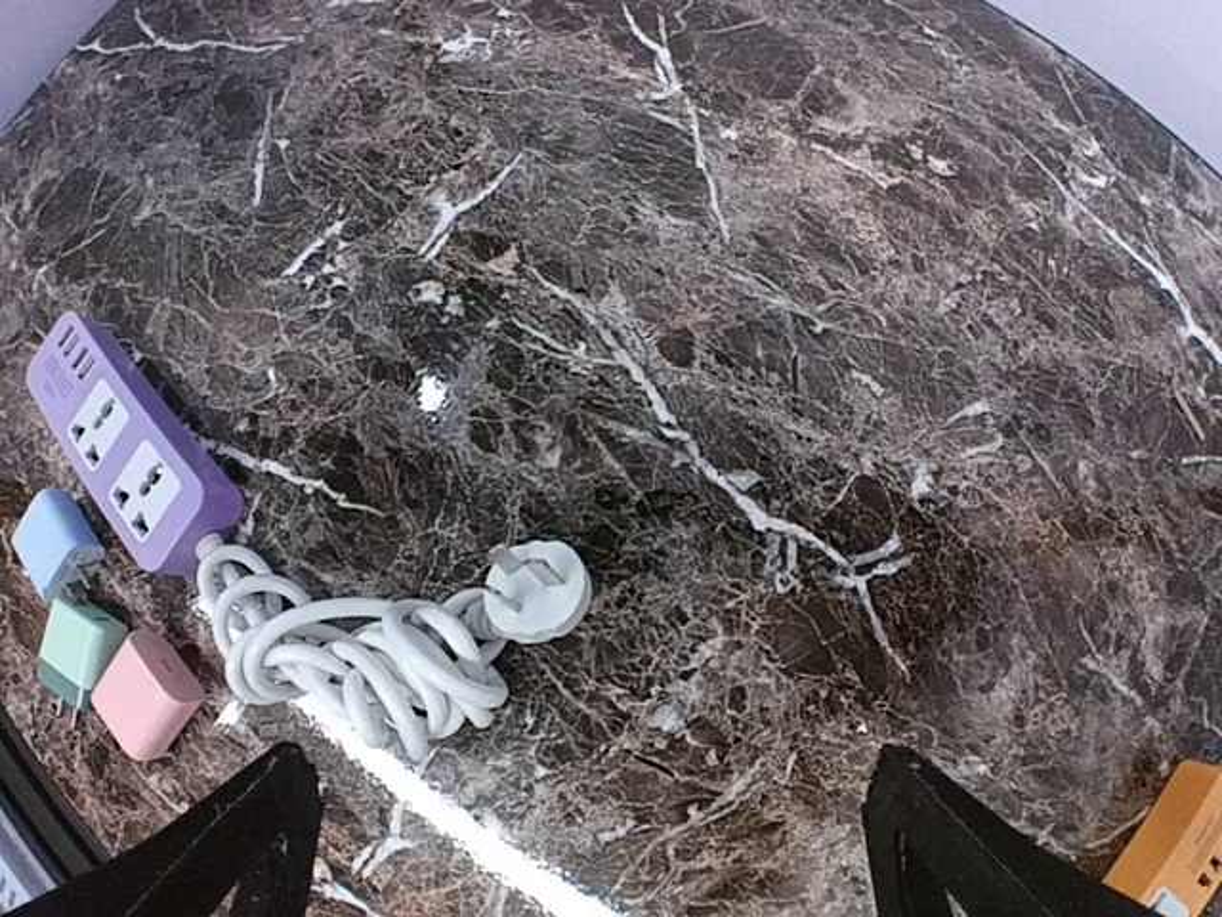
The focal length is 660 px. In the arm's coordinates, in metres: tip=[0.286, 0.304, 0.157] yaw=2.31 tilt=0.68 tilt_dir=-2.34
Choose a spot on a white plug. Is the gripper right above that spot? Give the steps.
White plug: pixel (537, 600)
Where the gripper would land: (617, 688)
Gap right in the image ≈ -0.023 m
Gap up in the image ≈ 0.032 m
Image right, in the arm's axes = (cos(yaw), sin(yaw)) = (cos(2.31), sin(2.31)) = (-0.674, 0.739)
Image up, in the arm's axes = (-sin(yaw), cos(yaw)) = (-0.739, -0.674)
Move = gap right × image right + gap up × image up = -0.023 × (-0.674, 0.739) + 0.032 × (-0.739, -0.674) = (-0.008, -0.039) m
Target = tip + move = (0.286, 0.304) + (-0.008, -0.039) = (0.278, 0.265) m
Length of the move = √((-0.008)² + (-0.039)²) = 0.040 m
Lined up (within 0.02 m)? 0.040 ≥ 0.02, so no
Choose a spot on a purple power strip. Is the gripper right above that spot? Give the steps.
Purple power strip: pixel (163, 495)
Where the gripper would land: (617, 688)
Gap right in the image ≈ -0.187 m
Gap up in the image ≈ 0.069 m
Image right, in the arm's axes = (cos(yaw), sin(yaw)) = (cos(2.31), sin(2.31)) = (-0.674, 0.739)
Image up, in the arm's axes = (-sin(yaw), cos(yaw)) = (-0.739, -0.674)
Move = gap right × image right + gap up × image up = -0.187 × (-0.674, 0.739) + 0.069 × (-0.739, -0.674) = (0.075, -0.185) m
Target = tip + move = (0.286, 0.304) + (0.075, -0.185) = (0.361, 0.119) m
Length of the move = √(0.075² + (-0.185)²) = 0.200 m
Lined up (within 0.02 m)? 0.200 ≥ 0.02, so no
